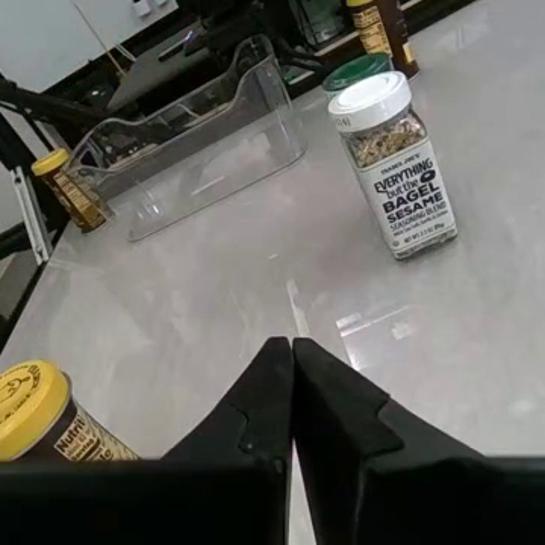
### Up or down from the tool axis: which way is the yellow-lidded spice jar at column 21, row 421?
Down.

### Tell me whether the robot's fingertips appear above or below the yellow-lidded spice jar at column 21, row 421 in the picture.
Above.

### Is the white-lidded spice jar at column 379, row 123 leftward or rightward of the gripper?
Right.

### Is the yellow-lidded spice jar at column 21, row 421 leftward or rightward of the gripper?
Left.

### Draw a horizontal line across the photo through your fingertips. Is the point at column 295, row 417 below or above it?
Below.

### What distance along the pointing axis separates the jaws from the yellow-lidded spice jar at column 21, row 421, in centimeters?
5.8 centimeters.

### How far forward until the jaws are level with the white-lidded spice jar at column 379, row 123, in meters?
0.176 meters.

